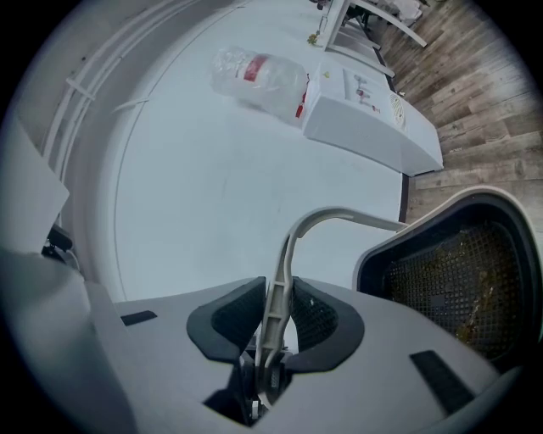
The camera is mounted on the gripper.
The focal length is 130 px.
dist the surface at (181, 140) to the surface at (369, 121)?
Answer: roughly 96.9 cm
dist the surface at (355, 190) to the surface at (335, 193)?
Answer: roughly 12.6 cm
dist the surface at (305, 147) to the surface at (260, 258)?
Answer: roughly 62.3 cm
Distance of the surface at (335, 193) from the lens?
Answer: roughly 64.0 cm
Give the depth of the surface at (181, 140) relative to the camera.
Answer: roughly 60.4 cm
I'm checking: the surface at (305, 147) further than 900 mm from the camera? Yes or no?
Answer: no
